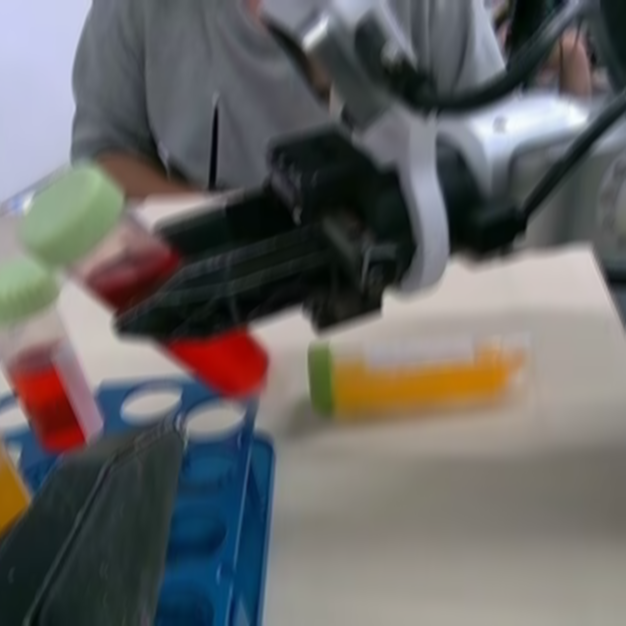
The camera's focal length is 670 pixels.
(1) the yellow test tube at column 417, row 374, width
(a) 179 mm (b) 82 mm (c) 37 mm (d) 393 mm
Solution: (c)
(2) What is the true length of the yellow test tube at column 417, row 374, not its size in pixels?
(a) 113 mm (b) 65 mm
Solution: (a)
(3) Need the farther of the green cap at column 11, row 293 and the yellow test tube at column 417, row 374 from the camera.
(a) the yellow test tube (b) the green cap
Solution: (a)
